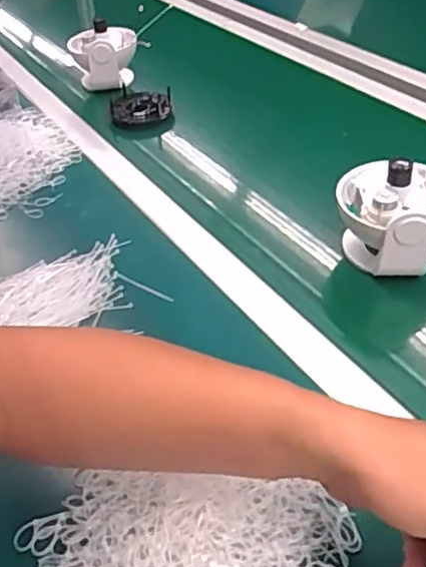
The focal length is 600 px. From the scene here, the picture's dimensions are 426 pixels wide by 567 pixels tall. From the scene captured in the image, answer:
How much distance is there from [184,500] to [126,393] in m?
0.105

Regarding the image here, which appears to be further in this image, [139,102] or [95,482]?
[139,102]

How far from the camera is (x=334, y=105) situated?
1.084 metres

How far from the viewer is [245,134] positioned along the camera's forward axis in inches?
44.54

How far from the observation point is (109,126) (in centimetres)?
97.1

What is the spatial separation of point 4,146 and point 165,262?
35.0cm

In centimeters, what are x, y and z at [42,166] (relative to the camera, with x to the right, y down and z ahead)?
(-24.2, -16.6, 82.9)

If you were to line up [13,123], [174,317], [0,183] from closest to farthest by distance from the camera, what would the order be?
1. [174,317]
2. [0,183]
3. [13,123]

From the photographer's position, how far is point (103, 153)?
0.999 metres

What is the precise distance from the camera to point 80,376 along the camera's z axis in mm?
387

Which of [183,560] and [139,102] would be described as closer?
[183,560]

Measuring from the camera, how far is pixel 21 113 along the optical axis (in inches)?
37.18

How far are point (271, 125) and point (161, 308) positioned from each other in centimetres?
60.4

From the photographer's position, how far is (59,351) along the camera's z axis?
392mm

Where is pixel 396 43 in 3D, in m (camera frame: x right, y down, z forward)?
(0.496, -0.651, 1.621)

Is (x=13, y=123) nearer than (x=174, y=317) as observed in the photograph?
No

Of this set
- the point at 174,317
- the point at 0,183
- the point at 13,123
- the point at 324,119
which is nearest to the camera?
the point at 174,317

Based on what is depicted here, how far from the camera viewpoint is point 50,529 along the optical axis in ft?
1.543

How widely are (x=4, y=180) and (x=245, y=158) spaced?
480mm

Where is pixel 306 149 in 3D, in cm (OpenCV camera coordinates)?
(16.7, -24.3, 108.9)

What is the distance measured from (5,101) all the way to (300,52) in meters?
0.552

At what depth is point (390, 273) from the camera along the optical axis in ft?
2.149

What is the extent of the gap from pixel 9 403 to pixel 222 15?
1.122 m
